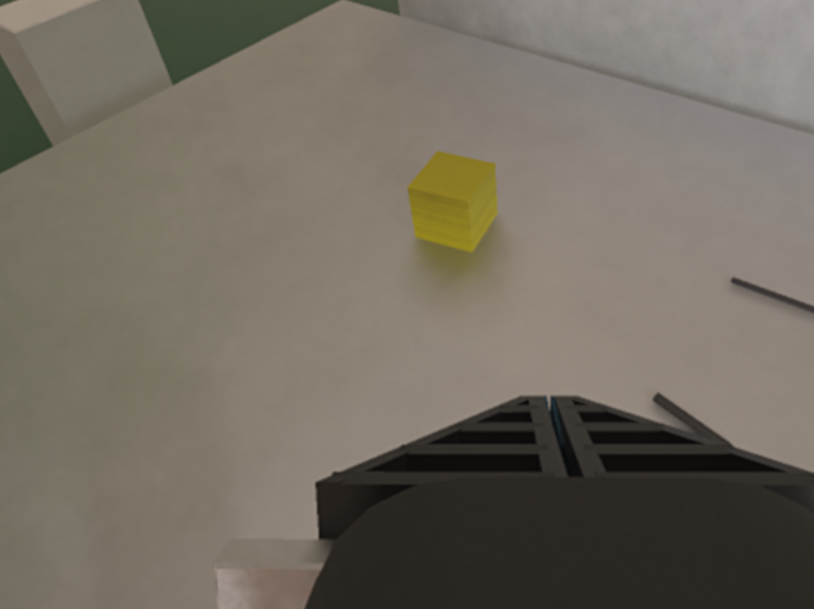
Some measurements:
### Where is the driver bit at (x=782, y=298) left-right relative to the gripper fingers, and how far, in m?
0.164 m right

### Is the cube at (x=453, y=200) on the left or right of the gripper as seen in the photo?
left

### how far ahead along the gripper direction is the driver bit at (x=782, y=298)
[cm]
around 27.8 cm

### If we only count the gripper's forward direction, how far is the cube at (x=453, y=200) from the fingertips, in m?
around 0.308 m

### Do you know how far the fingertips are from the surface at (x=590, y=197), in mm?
around 378 mm

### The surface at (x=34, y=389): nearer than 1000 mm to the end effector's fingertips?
yes

